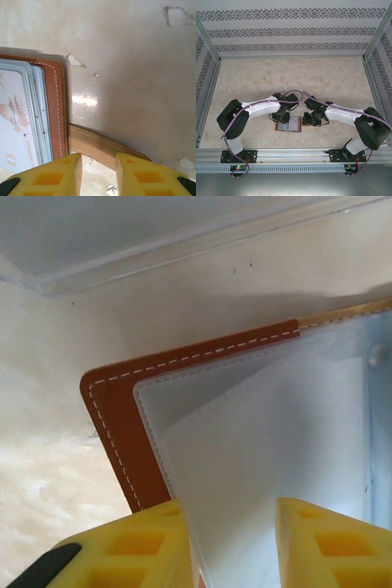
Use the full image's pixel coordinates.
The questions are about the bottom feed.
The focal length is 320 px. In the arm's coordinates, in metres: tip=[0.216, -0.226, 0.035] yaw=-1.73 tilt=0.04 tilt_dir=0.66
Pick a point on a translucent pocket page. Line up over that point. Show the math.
Translucent pocket page: at (251, 432)
Where the gripper would land: (240, 511)
Error right in the image: about 0.003 m
Error up in the image: about 0.026 m
Image right, in the arm's axes = (cos(yaw), sin(yaw)) = (cos(-1.73), sin(-1.73)) = (-0.159, -0.987)
Image up, in the arm's axes = (-sin(yaw), cos(yaw)) = (0.987, -0.159)
Move = error right * image right + error up * image up = 0.003 * (-0.159, -0.987) + 0.026 * (0.987, -0.159) = (0.025, -0.007) m
Target = tip + move = (0.216, -0.226) + (0.025, -0.007) = (0.241, -0.233) m
Distance to move = sqrt(0.025^2 + (-0.007)^2) = 0.026 m
Already lined up (within 0.02 m)? 0.026 >= 0.02, so no
